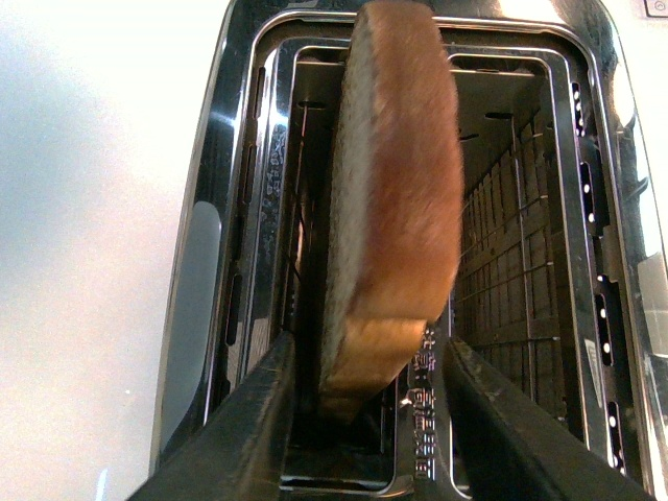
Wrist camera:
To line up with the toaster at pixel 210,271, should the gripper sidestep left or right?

left

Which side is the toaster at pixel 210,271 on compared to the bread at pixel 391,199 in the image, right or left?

left

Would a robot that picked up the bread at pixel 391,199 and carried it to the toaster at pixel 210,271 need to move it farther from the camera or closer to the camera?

farther

